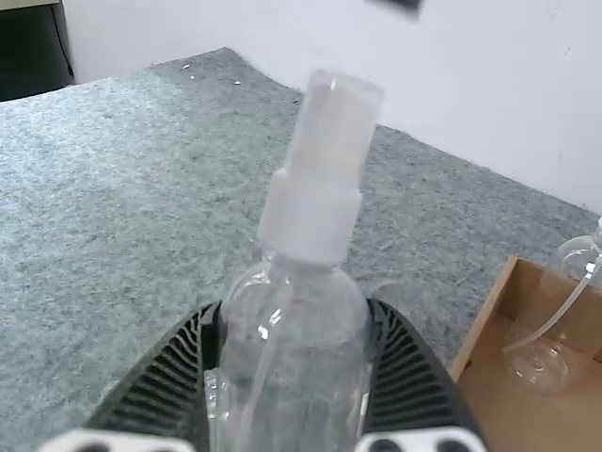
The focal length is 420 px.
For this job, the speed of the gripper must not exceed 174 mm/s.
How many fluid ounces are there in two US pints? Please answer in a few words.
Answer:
32 US fluid ounces
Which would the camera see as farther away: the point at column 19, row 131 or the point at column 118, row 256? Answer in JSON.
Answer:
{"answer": "point at column 19, row 131"}
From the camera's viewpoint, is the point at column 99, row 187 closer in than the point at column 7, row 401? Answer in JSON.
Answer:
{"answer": false}
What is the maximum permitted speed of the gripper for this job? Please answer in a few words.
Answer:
174 mm/s
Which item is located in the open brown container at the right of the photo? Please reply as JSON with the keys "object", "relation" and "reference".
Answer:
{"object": "clear bottle", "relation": "in", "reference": "open brown container"}
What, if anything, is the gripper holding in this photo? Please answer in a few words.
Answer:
A clear bottle with a white top
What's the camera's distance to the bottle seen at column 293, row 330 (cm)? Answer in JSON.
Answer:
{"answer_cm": 11.0}
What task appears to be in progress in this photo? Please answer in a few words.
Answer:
Moving clear bottles, apparently to or from a box
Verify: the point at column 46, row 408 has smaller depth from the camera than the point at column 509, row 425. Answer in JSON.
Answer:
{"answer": true}
